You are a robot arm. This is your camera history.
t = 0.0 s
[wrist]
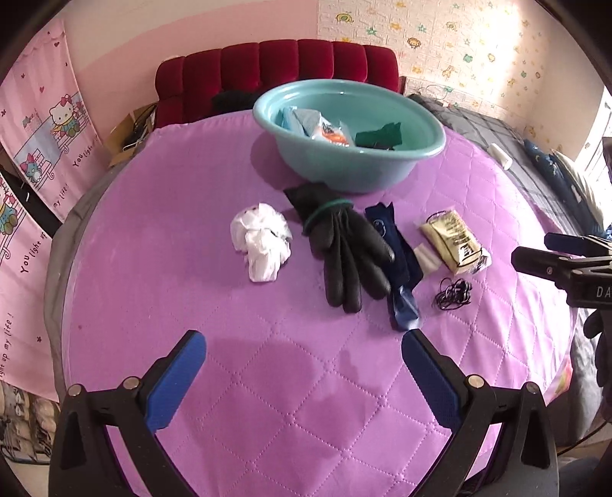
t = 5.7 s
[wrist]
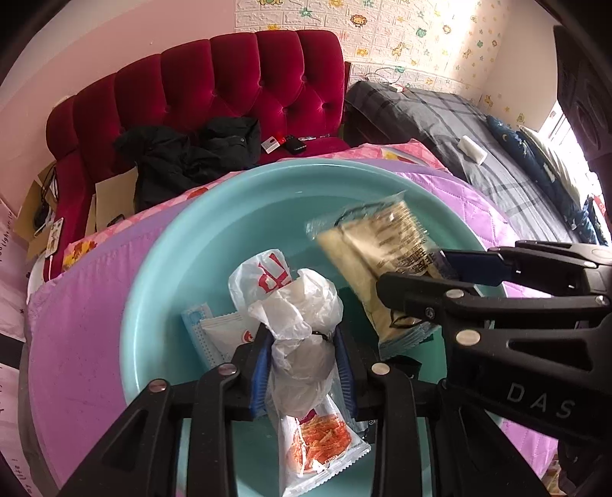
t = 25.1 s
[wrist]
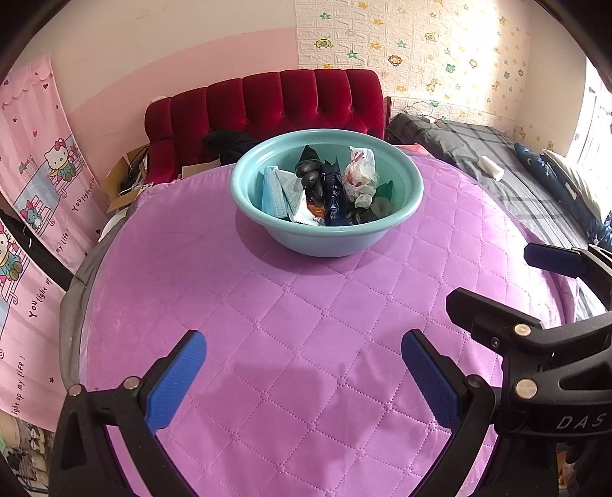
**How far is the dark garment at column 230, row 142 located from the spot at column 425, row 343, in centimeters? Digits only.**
106.1

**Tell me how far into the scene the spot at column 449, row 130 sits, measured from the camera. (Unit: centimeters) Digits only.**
105.0

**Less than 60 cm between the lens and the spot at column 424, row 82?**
No.

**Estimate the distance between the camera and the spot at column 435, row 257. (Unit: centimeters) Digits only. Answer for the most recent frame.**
31.3

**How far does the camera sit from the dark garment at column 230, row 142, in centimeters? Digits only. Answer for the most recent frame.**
90.2

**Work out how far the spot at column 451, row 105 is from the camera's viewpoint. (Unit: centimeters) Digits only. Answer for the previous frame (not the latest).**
102.0

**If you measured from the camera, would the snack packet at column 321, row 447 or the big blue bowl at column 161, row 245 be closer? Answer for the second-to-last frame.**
snack packet

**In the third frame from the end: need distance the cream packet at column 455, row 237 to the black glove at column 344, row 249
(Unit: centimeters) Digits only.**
15.4

